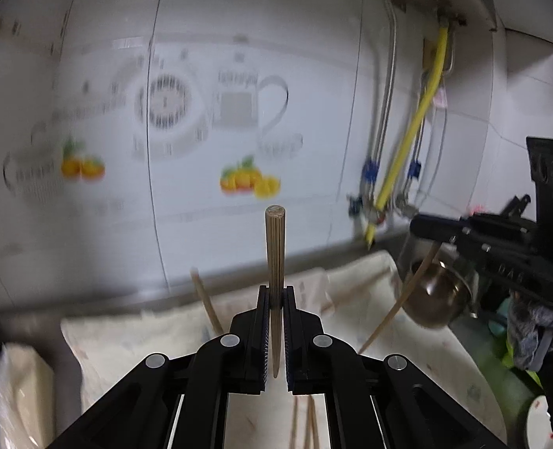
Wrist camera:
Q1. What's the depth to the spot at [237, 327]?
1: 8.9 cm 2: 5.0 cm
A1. 1

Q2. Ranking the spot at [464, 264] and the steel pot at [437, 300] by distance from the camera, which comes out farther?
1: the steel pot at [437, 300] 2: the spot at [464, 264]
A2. 2

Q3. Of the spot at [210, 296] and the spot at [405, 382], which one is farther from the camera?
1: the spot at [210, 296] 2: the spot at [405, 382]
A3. 1

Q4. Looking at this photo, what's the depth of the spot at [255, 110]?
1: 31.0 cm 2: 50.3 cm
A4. 1

